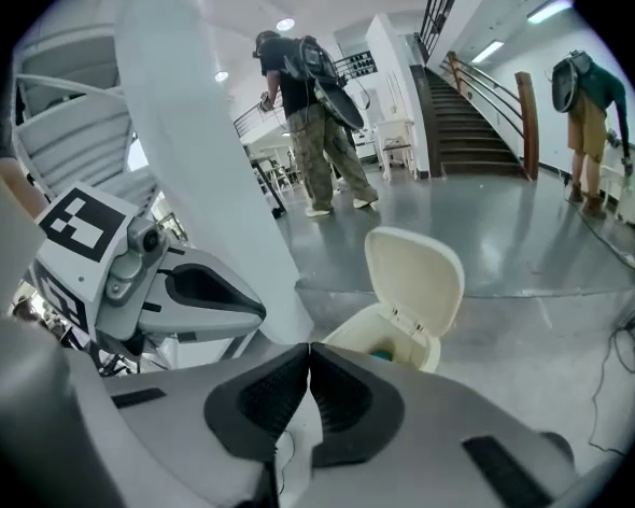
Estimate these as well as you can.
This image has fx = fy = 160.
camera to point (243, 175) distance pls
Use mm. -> 511 mm
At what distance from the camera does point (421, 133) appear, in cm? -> 137.0 cm
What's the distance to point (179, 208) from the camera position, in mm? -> 426 mm
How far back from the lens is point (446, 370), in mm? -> 405 mm
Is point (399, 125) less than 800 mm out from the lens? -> no
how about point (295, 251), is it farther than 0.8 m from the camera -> yes
